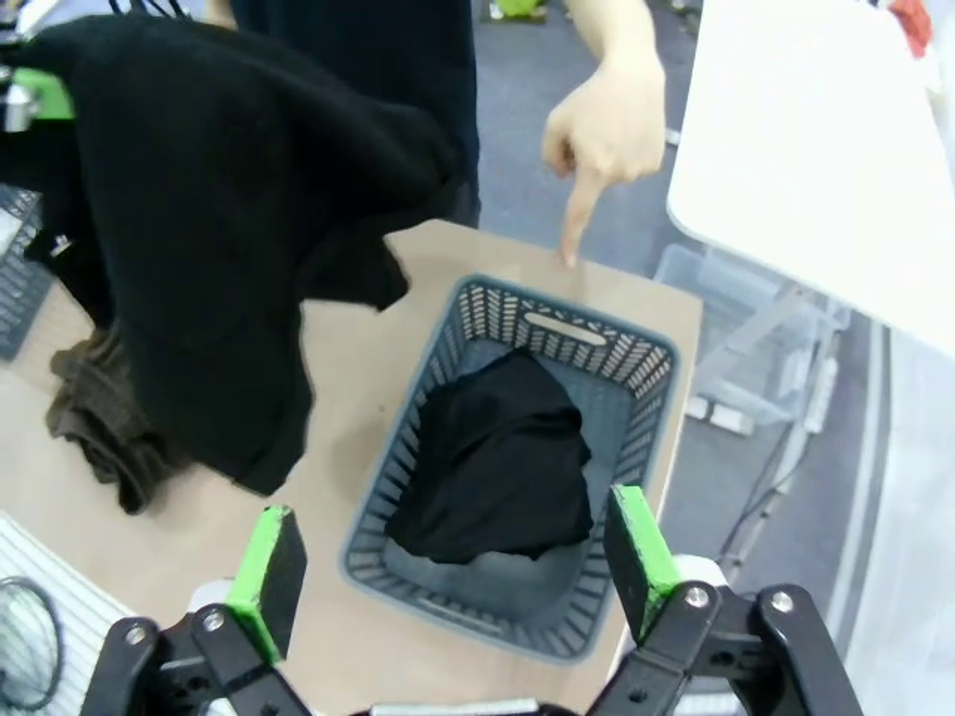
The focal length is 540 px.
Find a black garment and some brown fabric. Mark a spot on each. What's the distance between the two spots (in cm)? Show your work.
Black garment: at (496, 485), depth ≈ 43.9 cm
Brown fabric: at (94, 410), depth ≈ 52.5 cm
Offset across the image ≈ 46.4 cm
Depth offset = 52.5 − 43.9 = 8.6 cm
Straight-line distance = √(offset across the image² + depth offset²) = √(46.4² + 8.6²) = 47.2 cm
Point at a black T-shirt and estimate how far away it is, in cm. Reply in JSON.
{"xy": [399, 51], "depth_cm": 57.5}
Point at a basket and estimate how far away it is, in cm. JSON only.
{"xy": [539, 607], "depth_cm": 51.5}
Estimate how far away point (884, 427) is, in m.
1.42
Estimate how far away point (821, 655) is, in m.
0.07
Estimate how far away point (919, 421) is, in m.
1.25
